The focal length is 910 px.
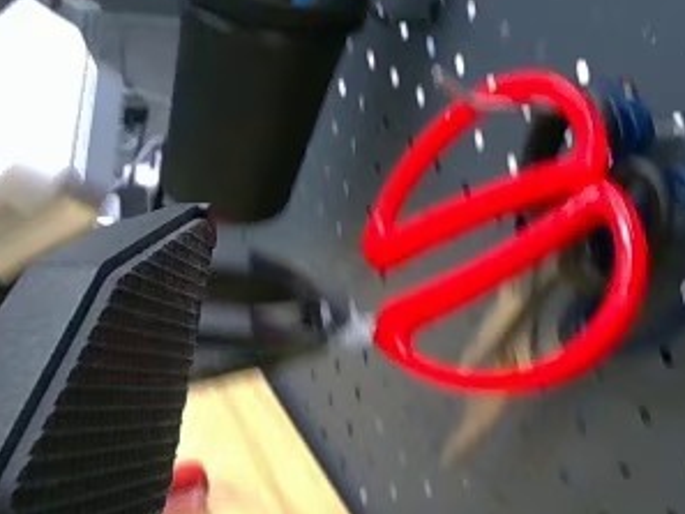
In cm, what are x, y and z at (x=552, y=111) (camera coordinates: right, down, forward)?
(6.3, -4.3, 26.5)

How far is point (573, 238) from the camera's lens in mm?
241

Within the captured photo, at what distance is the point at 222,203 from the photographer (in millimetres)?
408

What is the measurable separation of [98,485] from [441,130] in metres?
0.232

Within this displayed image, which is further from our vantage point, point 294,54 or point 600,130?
point 294,54

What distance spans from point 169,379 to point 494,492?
0.309 metres

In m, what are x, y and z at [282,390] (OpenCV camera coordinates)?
(-0.035, 0.080, 0.573)

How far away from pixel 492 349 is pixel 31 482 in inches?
11.21

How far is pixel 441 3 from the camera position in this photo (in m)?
0.369

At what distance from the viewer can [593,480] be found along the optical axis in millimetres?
320

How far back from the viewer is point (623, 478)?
30.6 centimetres

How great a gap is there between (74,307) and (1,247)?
0.430ft

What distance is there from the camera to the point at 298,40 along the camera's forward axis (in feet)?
1.147

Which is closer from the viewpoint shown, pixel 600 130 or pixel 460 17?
pixel 600 130

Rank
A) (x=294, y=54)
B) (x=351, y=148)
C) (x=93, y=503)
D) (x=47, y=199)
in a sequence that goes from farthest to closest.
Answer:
(x=351, y=148) > (x=294, y=54) > (x=47, y=199) > (x=93, y=503)

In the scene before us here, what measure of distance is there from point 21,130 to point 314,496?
0.359 meters

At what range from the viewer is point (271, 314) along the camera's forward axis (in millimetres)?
271

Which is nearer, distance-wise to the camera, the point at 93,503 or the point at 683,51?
the point at 93,503

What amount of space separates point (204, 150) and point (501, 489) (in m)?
0.187

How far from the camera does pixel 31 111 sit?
187 millimetres

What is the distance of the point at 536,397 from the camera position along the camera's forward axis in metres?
0.344

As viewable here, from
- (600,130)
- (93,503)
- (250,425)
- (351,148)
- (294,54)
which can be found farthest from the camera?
(250,425)

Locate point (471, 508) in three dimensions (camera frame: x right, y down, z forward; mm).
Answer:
(56, 106, 396)
